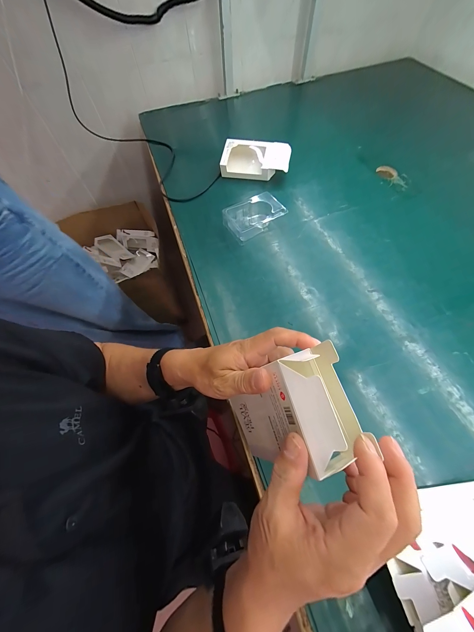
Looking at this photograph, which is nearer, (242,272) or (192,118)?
(242,272)

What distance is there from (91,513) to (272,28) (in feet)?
4.974

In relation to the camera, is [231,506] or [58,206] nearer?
[231,506]

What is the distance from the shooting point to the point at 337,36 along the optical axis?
104.4cm

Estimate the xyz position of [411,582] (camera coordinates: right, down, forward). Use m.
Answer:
(0.183, 0.279, 0.246)

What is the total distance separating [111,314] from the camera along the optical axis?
72.7 cm

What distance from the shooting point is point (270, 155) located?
631 mm

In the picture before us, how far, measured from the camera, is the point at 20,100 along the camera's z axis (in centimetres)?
88.4

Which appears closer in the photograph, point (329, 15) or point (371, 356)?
point (371, 356)

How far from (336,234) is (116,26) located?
0.899m

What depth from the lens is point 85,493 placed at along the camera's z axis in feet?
0.682

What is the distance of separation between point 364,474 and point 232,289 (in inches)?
15.43

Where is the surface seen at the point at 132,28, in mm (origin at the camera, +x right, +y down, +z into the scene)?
(-318, -880, 718)

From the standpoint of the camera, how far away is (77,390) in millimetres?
259

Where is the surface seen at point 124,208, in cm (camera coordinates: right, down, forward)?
(-54.4, -51.8, 113.2)

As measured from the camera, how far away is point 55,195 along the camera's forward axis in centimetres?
113.7

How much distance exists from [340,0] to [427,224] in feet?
3.591

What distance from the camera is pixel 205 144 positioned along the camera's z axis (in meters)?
1.131

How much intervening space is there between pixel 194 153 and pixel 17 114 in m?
0.690

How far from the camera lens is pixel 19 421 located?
7.50 inches

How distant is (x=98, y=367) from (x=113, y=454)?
119 millimetres

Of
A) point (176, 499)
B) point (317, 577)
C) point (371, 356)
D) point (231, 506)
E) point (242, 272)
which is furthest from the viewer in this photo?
point (242, 272)

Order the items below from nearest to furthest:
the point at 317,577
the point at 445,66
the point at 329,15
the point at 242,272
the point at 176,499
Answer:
1. the point at 317,577
2. the point at 176,499
3. the point at 242,272
4. the point at 329,15
5. the point at 445,66
